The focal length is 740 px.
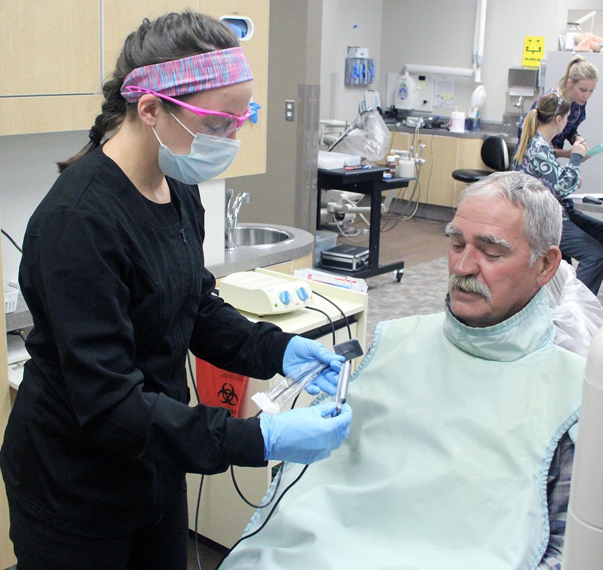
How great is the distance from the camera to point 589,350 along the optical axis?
53cm

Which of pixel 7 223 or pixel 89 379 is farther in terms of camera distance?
pixel 7 223

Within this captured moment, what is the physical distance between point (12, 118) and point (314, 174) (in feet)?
9.62

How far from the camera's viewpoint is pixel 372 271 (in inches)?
192

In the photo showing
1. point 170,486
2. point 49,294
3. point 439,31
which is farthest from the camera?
point 439,31

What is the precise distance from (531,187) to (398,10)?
6.26 metres

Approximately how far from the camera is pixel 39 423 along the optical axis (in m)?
1.20

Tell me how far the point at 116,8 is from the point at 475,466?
1.58 m

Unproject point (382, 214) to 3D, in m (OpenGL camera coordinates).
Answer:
(0.75, 0.66, -6.96)

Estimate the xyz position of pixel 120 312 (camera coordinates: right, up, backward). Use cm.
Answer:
(-26, -4, -108)

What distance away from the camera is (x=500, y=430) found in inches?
55.9

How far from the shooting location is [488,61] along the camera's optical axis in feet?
22.1

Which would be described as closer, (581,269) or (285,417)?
(285,417)

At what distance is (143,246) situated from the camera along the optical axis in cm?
117

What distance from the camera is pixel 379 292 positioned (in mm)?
4793

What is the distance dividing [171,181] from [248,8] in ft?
4.77

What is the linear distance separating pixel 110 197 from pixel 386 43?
6.75m

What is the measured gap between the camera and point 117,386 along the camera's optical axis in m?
1.07

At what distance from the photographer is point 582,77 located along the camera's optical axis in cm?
426

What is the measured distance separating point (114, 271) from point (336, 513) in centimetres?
68

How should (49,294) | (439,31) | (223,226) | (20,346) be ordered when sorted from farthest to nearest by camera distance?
(439,31), (223,226), (20,346), (49,294)

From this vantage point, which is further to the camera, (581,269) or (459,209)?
(581,269)

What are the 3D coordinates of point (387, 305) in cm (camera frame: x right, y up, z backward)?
(52, -12, -451)
